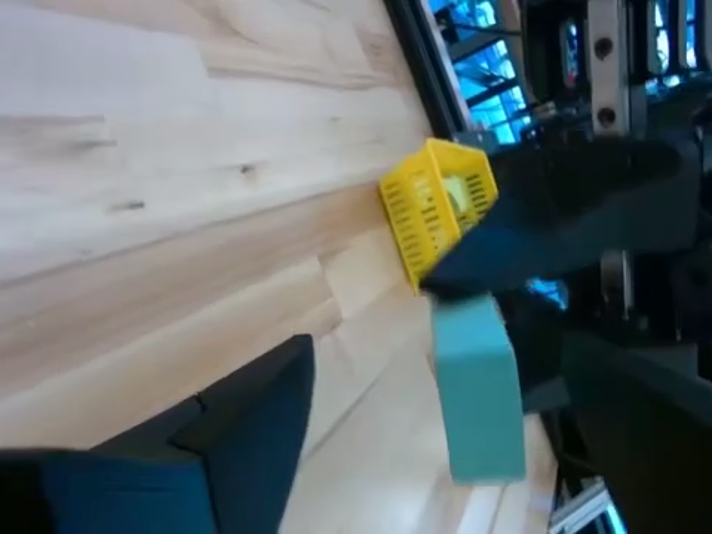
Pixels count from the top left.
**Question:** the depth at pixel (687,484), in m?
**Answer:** 0.063 m

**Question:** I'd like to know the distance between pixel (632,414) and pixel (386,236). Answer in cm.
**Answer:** 30.6 cm

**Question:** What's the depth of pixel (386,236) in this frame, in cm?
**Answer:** 37.7 cm

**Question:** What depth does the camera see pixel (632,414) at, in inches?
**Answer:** 3.0 in

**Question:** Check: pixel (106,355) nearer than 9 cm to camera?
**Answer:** no

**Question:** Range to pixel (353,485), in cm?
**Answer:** 26.3 cm

